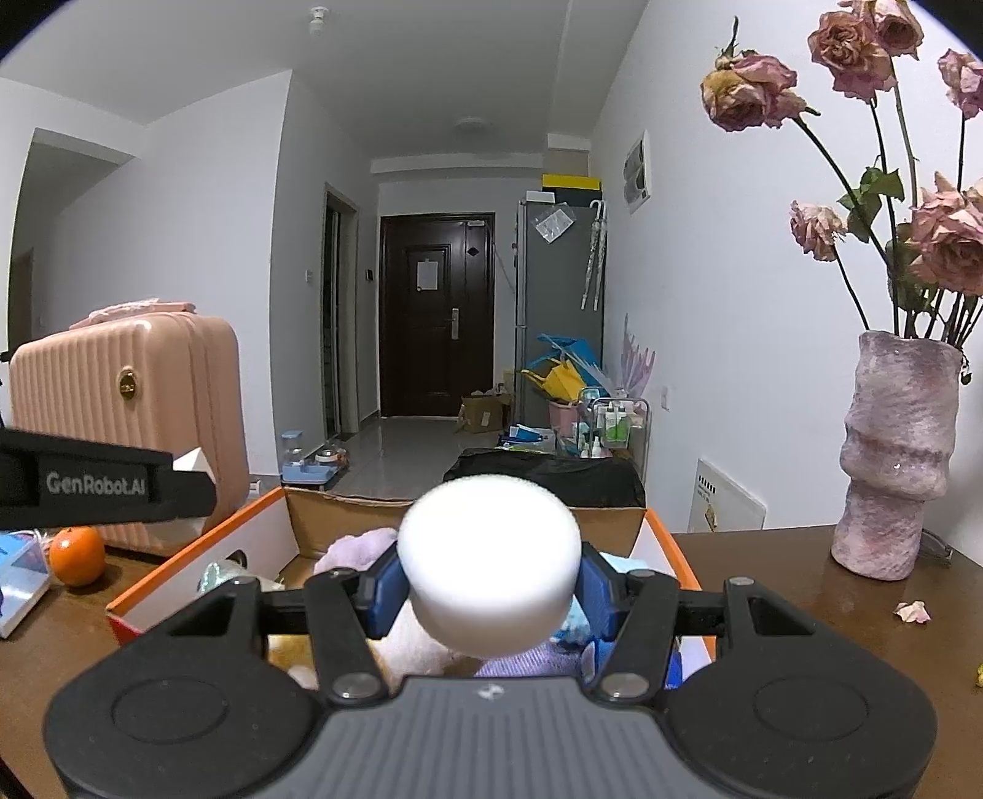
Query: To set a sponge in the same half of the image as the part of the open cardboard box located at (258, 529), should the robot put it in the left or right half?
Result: left
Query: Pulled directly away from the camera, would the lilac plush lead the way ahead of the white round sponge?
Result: yes
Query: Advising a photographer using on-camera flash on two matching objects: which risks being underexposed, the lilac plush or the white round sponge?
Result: the lilac plush
